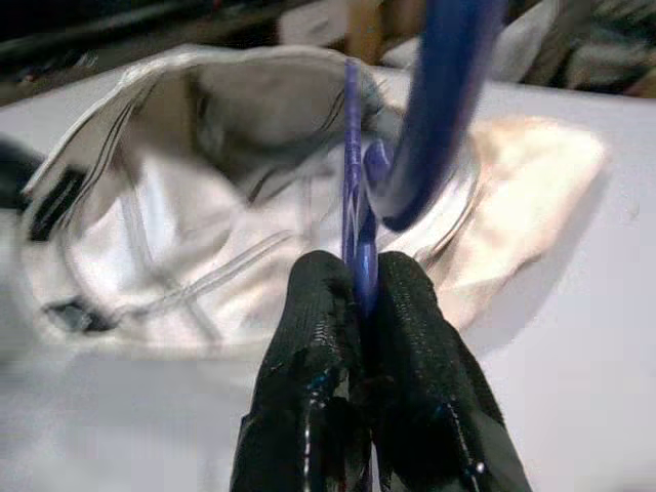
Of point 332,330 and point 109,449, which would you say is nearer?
point 332,330

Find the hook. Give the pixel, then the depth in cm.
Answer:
(441, 104), 6.0 cm

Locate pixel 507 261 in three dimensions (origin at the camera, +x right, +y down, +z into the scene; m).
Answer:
(0.121, 0.013, 0.275)

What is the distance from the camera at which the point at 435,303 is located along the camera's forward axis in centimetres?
7.7

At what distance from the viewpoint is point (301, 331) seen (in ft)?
0.22

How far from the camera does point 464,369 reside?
0.06 metres

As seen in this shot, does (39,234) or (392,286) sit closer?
(392,286)

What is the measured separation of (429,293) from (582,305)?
0.24 metres

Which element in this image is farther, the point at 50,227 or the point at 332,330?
the point at 50,227

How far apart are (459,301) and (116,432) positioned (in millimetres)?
209

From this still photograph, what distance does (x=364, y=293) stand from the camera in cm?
7.9

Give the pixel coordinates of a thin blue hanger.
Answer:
(353, 154)

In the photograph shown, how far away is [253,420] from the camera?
0.06 meters

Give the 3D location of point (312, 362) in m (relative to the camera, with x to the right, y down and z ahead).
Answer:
(-0.002, 0.017, 0.060)

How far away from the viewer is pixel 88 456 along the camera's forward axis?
219mm

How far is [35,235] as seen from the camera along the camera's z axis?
233 millimetres

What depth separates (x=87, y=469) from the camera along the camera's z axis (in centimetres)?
21.4

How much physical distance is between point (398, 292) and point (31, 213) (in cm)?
22.9

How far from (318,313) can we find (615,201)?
38.8cm
